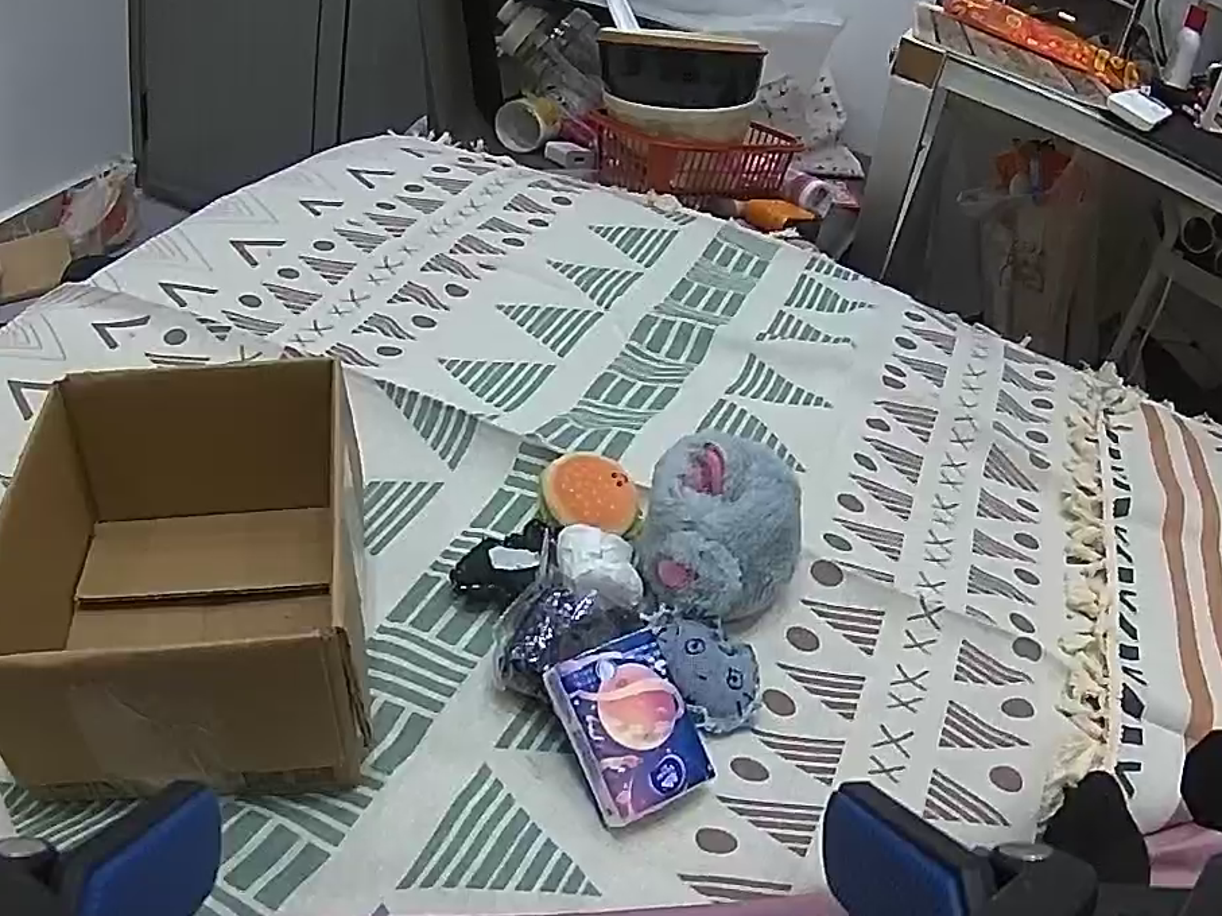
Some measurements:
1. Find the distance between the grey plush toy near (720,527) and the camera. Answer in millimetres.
Approx. 470 mm.
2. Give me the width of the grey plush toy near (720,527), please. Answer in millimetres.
Approx. 79 mm.
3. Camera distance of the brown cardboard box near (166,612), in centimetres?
Approx. 48.1 cm.
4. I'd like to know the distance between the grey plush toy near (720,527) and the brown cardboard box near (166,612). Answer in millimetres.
Approx. 275 mm.
